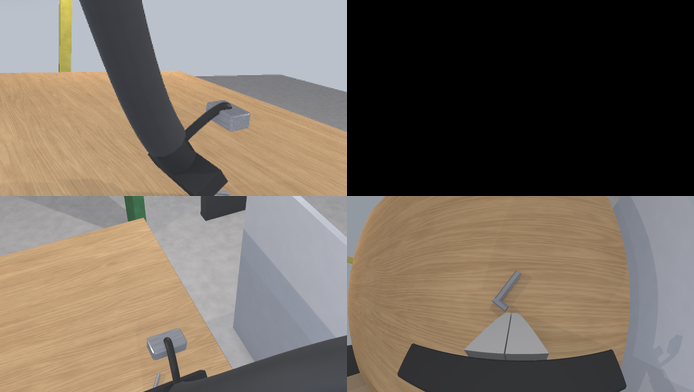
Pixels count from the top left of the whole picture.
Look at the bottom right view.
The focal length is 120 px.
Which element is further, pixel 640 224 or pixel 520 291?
pixel 640 224

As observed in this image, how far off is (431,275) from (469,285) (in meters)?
0.066

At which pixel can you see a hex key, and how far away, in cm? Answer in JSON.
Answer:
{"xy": [505, 291], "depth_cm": 12.3}

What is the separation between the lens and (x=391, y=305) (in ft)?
0.472

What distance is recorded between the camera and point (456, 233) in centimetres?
14.0

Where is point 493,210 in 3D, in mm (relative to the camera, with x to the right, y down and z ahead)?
(-37, -113, 139)

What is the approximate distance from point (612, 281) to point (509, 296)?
122mm

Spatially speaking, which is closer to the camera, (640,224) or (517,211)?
(517,211)

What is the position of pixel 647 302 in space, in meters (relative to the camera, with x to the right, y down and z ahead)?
(0.514, 0.034, 0.312)

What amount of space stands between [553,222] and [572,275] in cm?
6.9

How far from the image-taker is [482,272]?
0.132 metres

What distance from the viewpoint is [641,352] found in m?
0.300

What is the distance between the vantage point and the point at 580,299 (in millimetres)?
122

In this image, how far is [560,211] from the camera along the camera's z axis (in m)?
0.132

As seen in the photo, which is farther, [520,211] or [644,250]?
[644,250]

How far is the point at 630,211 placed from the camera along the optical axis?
339 millimetres

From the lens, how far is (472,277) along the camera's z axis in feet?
0.436

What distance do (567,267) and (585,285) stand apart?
2.7 cm
